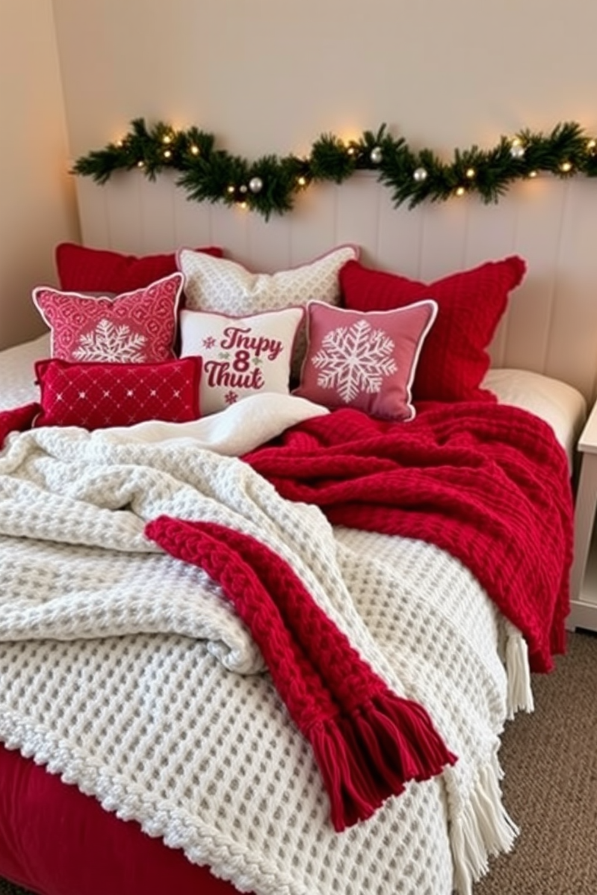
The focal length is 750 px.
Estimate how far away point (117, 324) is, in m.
1.962
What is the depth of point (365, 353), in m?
1.833
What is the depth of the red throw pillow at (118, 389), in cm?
168.7
